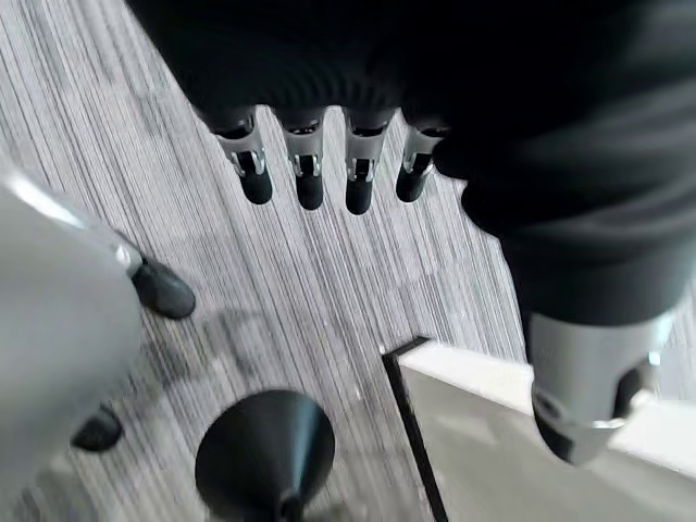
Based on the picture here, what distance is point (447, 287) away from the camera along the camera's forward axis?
29.47 inches

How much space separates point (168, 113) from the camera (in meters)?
0.545

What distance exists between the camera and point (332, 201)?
2.132ft

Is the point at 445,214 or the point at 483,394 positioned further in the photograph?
the point at 445,214

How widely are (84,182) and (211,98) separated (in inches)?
22.73

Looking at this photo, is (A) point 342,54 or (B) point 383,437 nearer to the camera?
(A) point 342,54

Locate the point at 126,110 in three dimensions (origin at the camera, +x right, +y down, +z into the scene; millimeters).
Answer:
(-349, -261, 524)

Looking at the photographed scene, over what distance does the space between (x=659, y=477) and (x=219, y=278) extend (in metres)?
0.592

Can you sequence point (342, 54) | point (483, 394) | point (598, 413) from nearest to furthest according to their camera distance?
point (342, 54), point (598, 413), point (483, 394)

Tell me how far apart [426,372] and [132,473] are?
49.6cm

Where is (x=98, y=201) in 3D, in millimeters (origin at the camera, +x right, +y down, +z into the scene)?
(-382, -118, 509)

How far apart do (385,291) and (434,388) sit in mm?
206

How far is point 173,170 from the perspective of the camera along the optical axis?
1.795ft

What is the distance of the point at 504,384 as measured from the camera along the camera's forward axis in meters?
0.484

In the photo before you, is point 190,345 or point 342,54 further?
point 190,345

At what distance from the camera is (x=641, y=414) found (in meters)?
0.341

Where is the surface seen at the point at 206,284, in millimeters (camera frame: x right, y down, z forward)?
(-246, 6, 565)

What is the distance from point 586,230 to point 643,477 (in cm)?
37.2

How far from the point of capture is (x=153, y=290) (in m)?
0.499

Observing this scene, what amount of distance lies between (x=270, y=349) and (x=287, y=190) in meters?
0.287

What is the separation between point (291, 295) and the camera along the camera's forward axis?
0.619m

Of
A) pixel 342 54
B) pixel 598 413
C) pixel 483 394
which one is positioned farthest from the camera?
pixel 483 394

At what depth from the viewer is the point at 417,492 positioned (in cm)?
71.3
